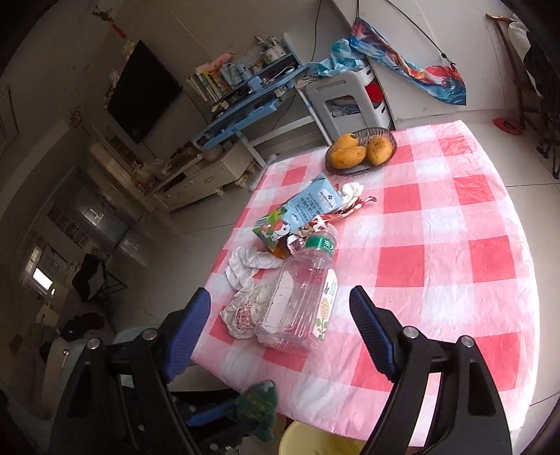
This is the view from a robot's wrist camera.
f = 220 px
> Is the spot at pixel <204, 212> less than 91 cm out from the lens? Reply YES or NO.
NO
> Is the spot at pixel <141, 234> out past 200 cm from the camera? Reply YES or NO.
YES
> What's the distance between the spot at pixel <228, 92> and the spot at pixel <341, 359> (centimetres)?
160.5 cm
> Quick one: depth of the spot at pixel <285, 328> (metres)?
0.177 m
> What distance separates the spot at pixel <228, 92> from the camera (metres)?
1.247 m
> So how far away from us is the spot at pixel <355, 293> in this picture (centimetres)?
10.5 cm
